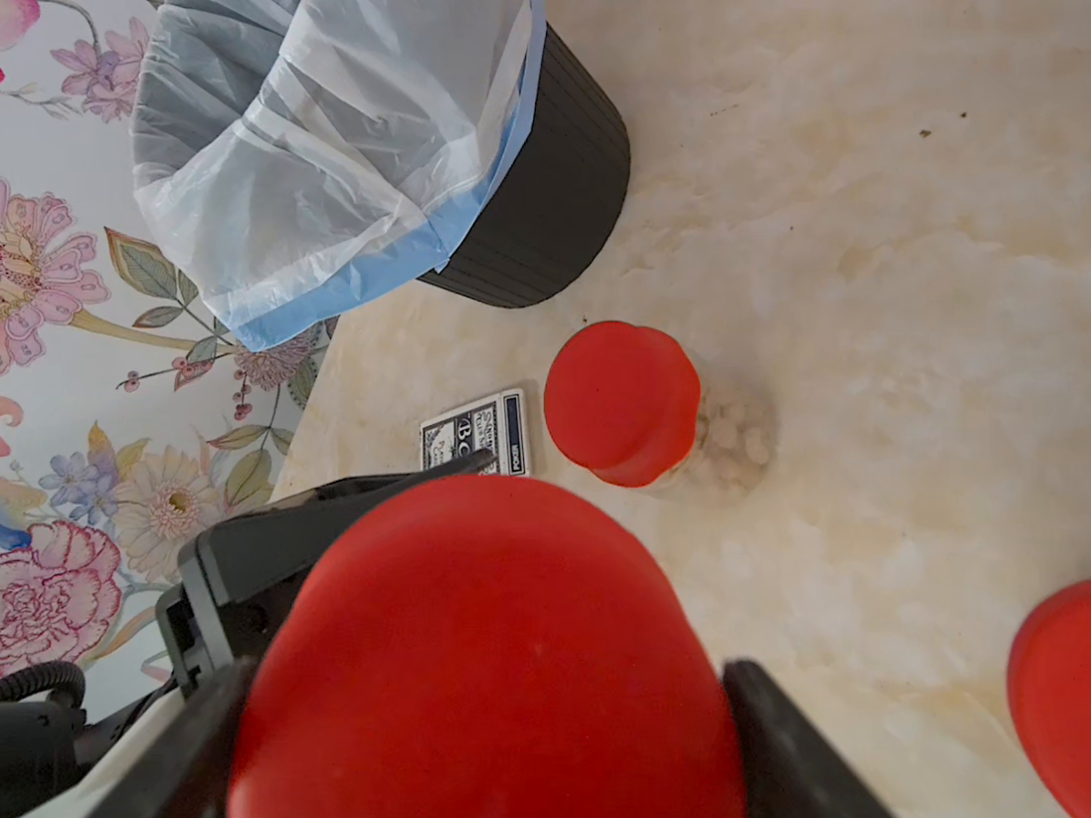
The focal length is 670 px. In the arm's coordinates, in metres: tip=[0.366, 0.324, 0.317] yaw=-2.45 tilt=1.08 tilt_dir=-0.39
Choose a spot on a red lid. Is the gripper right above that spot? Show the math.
Red lid: at (625, 383)
Where the gripper would land: (934, 681)
Error right in the picture ≈ -0.070 m
Error up in the picture ≈ 0.113 m
Picture right, in the arm's axes = (cos(yaw), sin(yaw)) = (cos(-2.45), sin(-2.45)) = (-0.770, -0.638)
Picture up, in the arm's axes = (-sin(yaw), cos(yaw)) = (0.638, -0.770)
Move = error right × picture right + error up × picture up = -0.070 × (-0.770, -0.638) + 0.113 × (0.638, -0.770) = (0.126, -0.042) m
New position = tip + move = (0.366, 0.324) + (0.126, -0.042) = (0.492, 0.282) m
Distance to move = √(0.126² + (-0.042)²) = 0.133 m
Lined up (within 0.02 m)? 0.133 ≥ 0.02, so no
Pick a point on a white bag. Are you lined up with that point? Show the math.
White bag: at (340, 39)
Where the gripper would land: (934, 681)
Error right in the picture ≈ -0.118 m
Error up in the picture ≈ 0.232 m
Picture right, in the arm's axes = (cos(yaw), sin(yaw)) = (cos(-2.45), sin(-2.45)) = (-0.770, -0.638)
Picture up, in the arm's axes = (-sin(yaw), cos(yaw)) = (0.638, -0.770)
Move = error right × picture right + error up × picture up = -0.118 × (-0.770, -0.638) + 0.232 × (0.638, -0.770) = (0.239, -0.103) m
New position = tip + move = (0.366, 0.324) + (0.239, -0.103) = (0.605, 0.221) m
Distance to move = √(0.239² + (-0.103)²) = 0.260 m
Lined up (within 0.02 m)? 0.260 ≥ 0.02, so no
